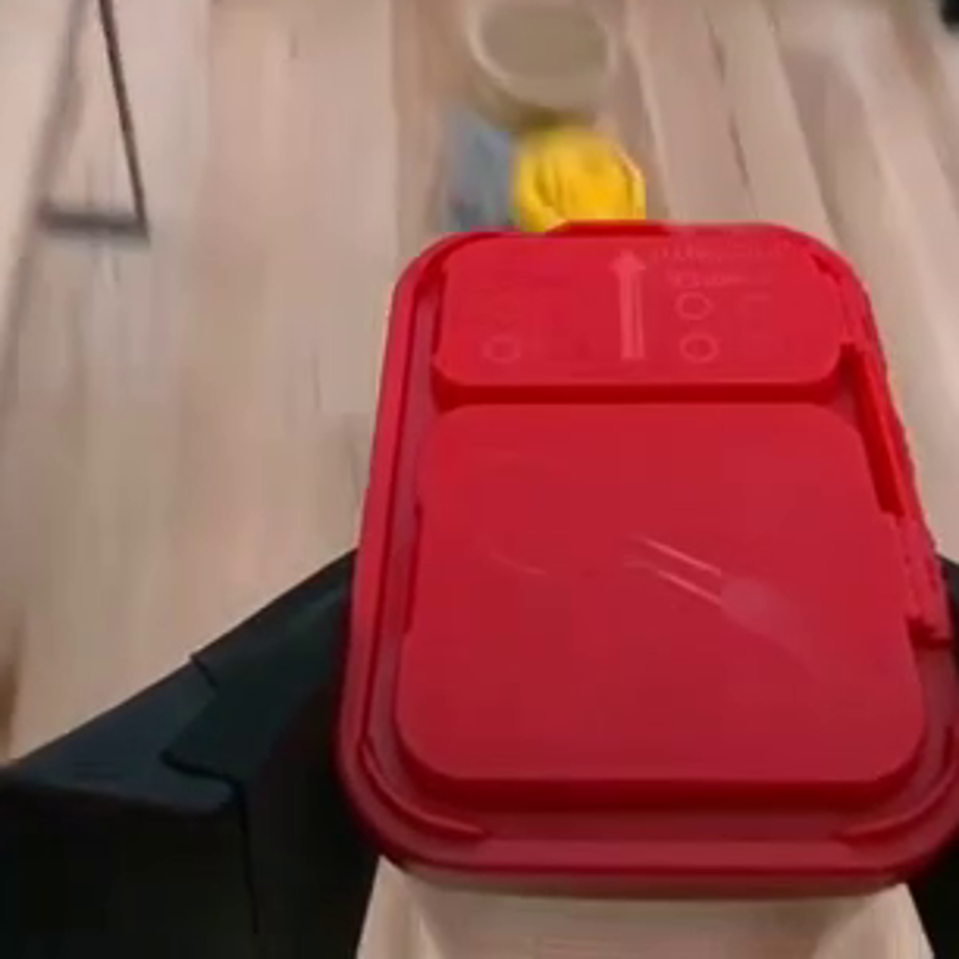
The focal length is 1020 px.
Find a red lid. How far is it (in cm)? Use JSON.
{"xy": [656, 709], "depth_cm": 7.5}
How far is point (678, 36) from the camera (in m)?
0.580
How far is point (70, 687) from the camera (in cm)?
34.1
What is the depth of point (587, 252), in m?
0.103
